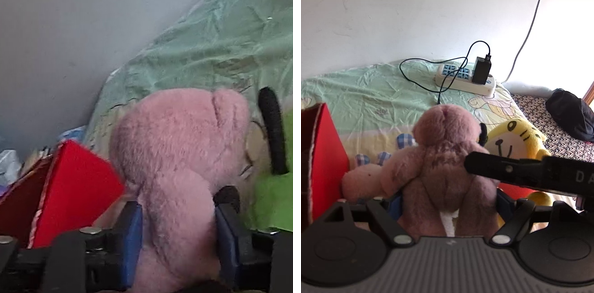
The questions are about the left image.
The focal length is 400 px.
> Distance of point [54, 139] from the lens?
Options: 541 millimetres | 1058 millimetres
1058 millimetres
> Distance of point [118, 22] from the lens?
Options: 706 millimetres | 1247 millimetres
706 millimetres
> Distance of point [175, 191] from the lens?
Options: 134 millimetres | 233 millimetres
134 millimetres
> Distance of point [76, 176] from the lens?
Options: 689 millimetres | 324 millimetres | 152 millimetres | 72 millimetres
324 millimetres
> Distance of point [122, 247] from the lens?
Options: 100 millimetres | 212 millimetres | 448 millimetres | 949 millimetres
100 millimetres
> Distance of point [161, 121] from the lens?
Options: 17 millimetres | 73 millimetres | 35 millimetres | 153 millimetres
153 millimetres
